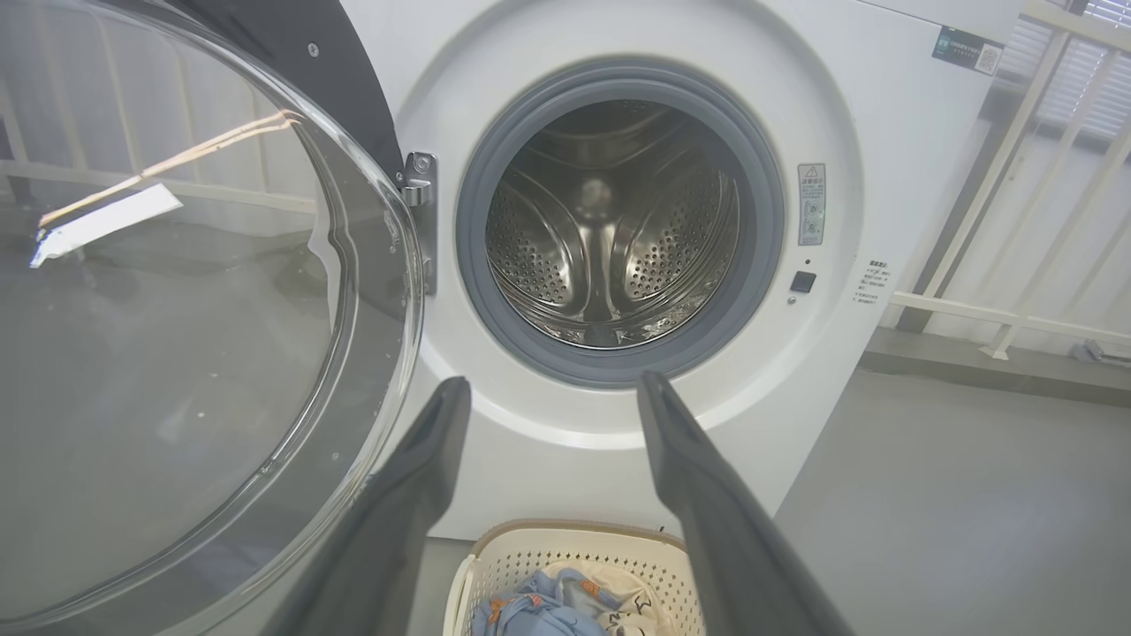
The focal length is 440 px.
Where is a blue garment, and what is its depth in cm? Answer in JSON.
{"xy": [555, 606], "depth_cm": 45.4}
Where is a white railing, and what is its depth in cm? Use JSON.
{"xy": [1014, 316], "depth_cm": 133.2}
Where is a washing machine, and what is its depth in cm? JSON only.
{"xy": [575, 263], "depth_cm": 48.1}
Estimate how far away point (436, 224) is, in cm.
41.5
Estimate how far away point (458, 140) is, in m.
0.39
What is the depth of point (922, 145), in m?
0.38
